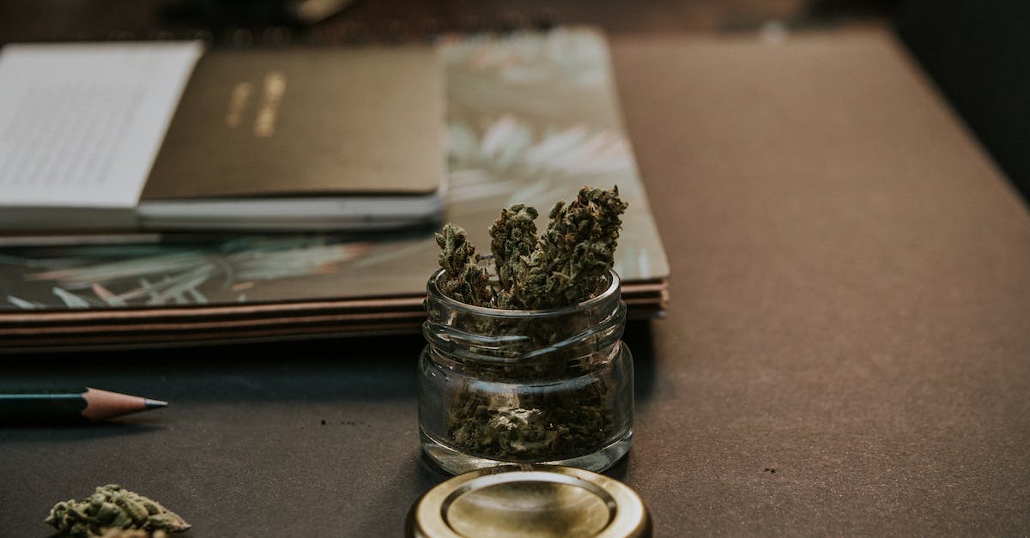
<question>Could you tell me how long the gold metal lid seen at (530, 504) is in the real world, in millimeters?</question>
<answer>around 45mm</answer>
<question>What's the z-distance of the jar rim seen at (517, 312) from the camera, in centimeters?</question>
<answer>It's roughly 34.6cm from the lens.</answer>
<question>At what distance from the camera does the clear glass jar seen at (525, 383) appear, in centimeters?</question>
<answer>The depth is 35.3cm.</answer>
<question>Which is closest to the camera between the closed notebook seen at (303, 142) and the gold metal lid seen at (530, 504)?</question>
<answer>It's the gold metal lid.</answer>
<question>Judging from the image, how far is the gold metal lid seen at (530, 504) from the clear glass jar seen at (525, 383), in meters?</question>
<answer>I get 0.032m.</answer>
